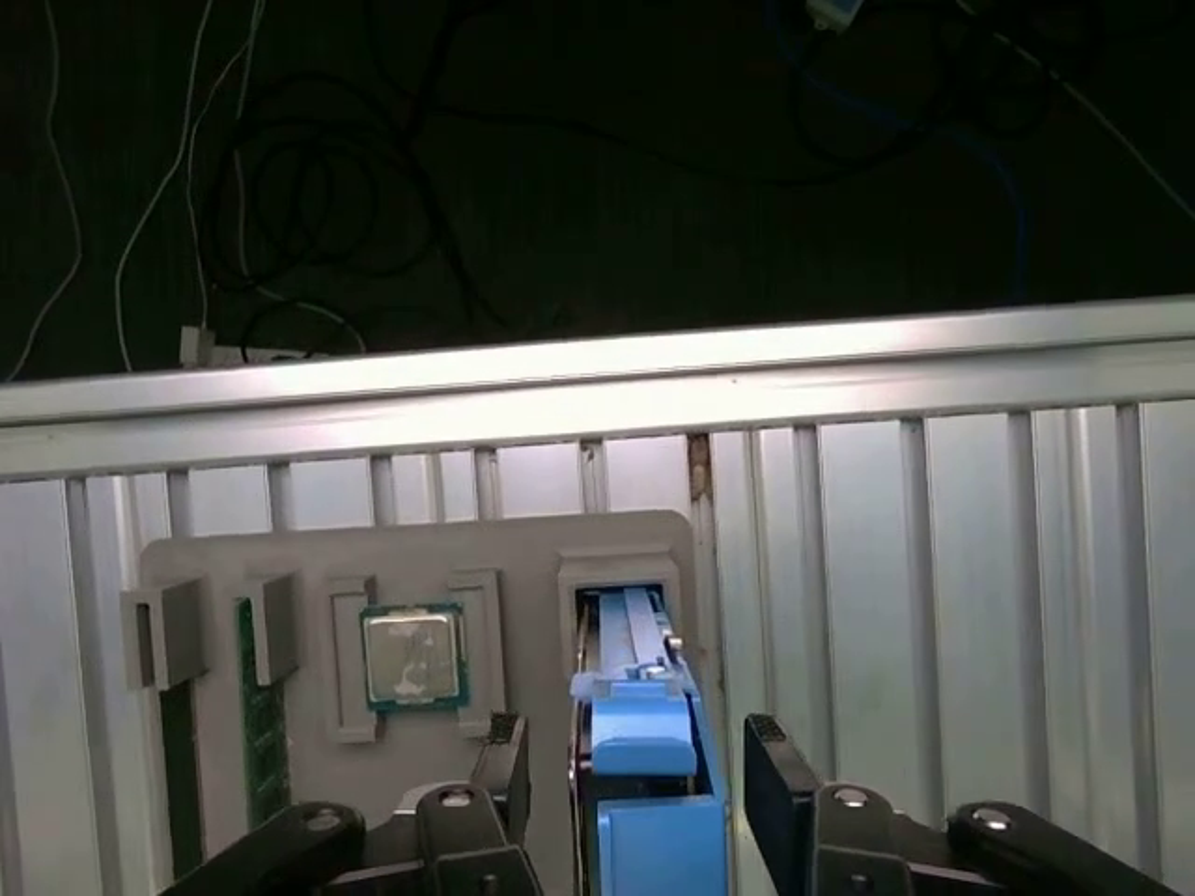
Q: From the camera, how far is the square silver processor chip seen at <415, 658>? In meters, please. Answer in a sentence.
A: Relative to the camera, the square silver processor chip seen at <415, 658> sits at a depth of 0.261 m.
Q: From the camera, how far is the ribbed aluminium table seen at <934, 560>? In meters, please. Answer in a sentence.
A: Relative to the camera, the ribbed aluminium table seen at <934, 560> sits at a depth of 0.276 m.
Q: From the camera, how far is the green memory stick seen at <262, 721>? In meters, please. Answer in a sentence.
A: Relative to the camera, the green memory stick seen at <262, 721> sits at a depth of 0.258 m.
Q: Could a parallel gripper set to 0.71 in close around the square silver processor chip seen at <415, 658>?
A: no
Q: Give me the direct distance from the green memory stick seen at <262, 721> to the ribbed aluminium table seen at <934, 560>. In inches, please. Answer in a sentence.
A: As the crow flies, the green memory stick seen at <262, 721> to the ribbed aluminium table seen at <934, 560> is 9.9 in.
